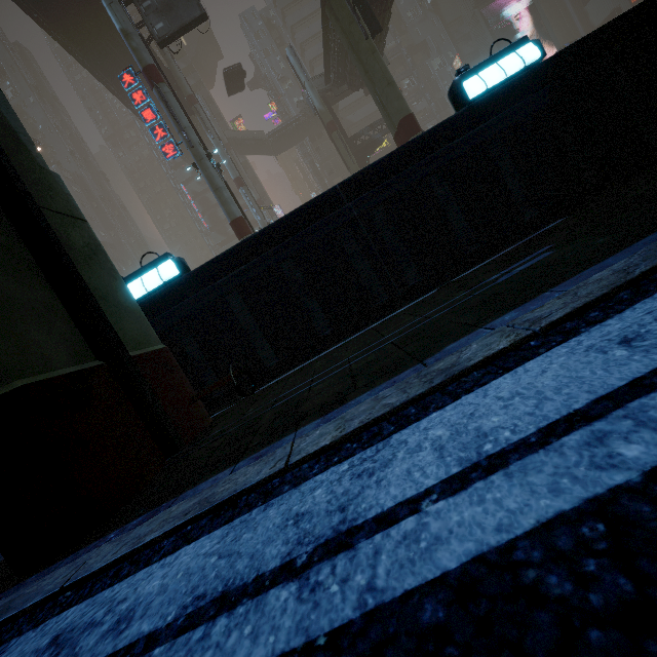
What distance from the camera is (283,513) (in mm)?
1152

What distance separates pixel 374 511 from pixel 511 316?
4.56 feet

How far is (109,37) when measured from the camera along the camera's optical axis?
27.5 metres

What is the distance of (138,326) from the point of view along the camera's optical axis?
12.6ft

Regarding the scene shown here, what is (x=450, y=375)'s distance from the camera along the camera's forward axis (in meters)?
1.45

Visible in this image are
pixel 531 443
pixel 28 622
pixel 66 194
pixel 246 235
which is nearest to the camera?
pixel 531 443

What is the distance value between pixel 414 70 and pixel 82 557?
69560mm

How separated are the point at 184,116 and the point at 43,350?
19.7 metres

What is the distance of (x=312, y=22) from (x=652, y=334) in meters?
71.2

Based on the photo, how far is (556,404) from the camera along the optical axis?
912 mm

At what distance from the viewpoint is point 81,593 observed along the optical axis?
4.91 ft

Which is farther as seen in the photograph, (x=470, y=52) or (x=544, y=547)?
(x=470, y=52)

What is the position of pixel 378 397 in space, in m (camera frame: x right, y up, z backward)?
(0.25, -0.35, -1.67)

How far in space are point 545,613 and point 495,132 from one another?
5385 millimetres

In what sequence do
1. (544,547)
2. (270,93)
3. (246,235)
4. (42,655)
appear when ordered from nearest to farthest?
(544,547)
(42,655)
(246,235)
(270,93)

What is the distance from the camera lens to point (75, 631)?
1157 mm

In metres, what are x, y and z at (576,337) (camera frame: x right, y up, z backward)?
(0.96, -0.03, -1.28)

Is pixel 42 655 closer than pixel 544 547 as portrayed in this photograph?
No

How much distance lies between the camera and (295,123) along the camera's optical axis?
4919 centimetres

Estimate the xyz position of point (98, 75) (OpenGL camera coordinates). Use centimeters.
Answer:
(-2154, 2365, -3070)

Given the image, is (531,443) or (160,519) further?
(160,519)

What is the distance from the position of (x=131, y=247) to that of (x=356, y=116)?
47200 mm

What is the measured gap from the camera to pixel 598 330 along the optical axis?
1233 mm
